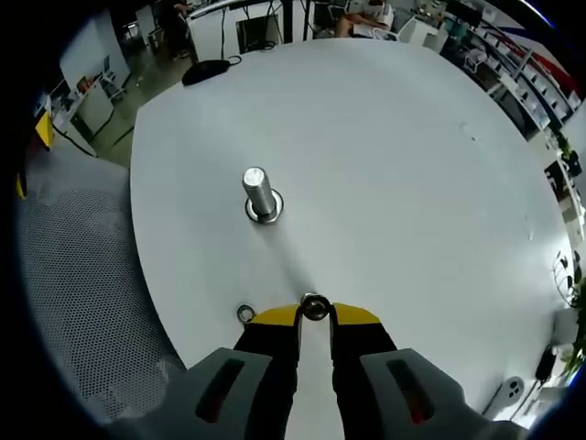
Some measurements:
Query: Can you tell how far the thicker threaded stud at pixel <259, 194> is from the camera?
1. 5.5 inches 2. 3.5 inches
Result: 1
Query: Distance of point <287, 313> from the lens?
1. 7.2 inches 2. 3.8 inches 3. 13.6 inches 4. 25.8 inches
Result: 2
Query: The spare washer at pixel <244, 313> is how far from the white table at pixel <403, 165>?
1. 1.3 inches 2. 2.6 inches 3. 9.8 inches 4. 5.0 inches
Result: 3
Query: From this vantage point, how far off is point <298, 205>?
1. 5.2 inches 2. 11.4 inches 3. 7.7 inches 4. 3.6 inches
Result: 3
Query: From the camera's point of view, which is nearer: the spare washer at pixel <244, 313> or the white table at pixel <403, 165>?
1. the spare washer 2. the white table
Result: 1
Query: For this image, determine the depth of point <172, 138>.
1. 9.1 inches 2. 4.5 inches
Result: 1
